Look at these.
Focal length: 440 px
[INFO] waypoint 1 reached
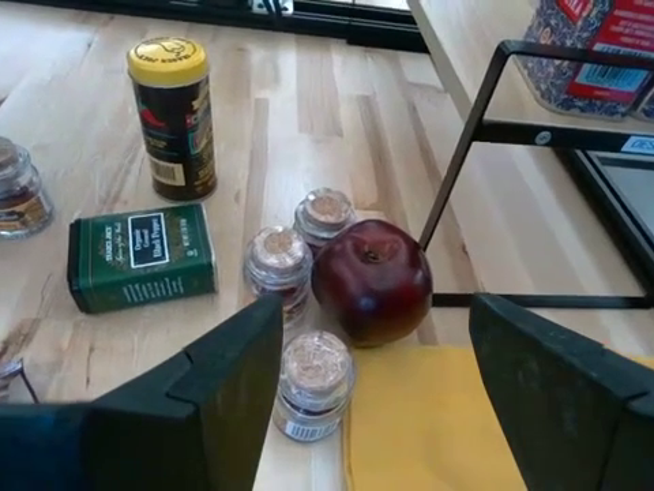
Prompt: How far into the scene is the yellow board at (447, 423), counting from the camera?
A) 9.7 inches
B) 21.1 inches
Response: A)

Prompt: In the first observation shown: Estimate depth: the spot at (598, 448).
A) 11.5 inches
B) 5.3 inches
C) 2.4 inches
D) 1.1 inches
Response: C)

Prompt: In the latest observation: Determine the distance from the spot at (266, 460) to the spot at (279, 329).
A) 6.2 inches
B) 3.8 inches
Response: A)

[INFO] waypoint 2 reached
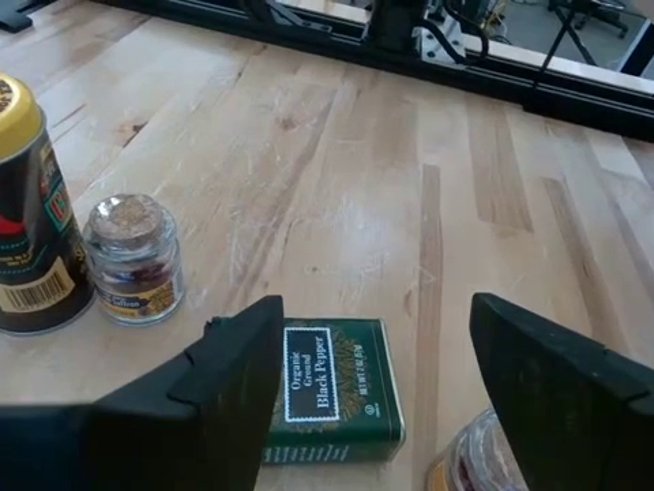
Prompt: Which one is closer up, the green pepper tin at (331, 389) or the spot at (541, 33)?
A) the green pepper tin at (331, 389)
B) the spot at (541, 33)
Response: A)

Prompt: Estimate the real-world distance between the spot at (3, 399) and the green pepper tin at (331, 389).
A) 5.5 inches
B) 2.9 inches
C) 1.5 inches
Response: A)

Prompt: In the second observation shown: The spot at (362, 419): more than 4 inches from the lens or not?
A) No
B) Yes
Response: B)

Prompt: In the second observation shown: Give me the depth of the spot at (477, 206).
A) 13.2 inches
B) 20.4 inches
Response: A)

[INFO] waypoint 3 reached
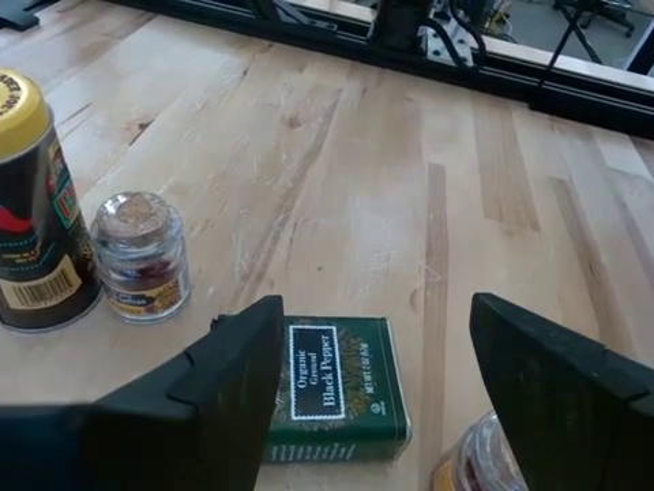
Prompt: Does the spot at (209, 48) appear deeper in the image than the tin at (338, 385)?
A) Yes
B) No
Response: A)

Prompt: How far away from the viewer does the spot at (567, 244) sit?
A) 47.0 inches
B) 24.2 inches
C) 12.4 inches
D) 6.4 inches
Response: C)

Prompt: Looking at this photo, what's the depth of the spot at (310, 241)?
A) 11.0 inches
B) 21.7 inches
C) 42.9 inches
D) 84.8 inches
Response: A)

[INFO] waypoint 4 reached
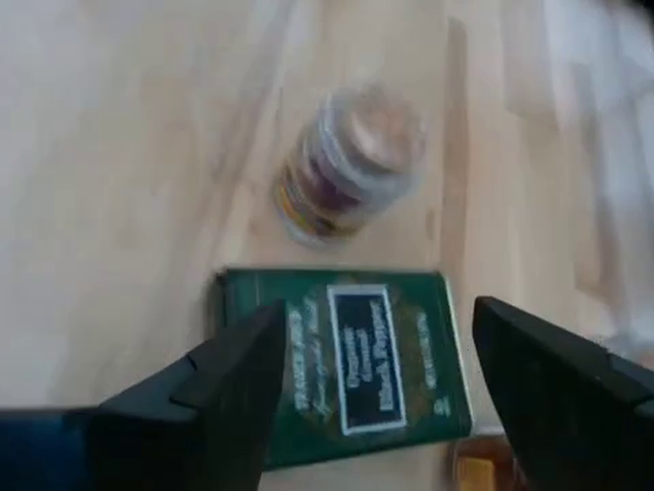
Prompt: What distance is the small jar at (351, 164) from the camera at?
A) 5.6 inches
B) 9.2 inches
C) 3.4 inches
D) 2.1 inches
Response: A)

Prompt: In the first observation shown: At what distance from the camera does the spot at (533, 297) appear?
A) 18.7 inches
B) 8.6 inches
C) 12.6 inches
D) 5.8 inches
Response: C)

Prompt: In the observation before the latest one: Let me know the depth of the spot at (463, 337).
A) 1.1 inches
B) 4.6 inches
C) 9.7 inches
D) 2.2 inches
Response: C)

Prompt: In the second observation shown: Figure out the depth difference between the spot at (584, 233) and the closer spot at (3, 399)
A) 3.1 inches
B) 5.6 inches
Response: B)

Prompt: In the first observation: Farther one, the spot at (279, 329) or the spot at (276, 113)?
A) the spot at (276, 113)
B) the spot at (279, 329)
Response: A)

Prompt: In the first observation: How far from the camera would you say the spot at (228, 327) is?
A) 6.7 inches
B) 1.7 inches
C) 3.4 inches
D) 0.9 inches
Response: C)

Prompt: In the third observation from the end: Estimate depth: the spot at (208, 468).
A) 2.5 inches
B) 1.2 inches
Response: A)

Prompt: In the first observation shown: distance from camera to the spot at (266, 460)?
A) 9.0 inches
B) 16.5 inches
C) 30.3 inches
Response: A)

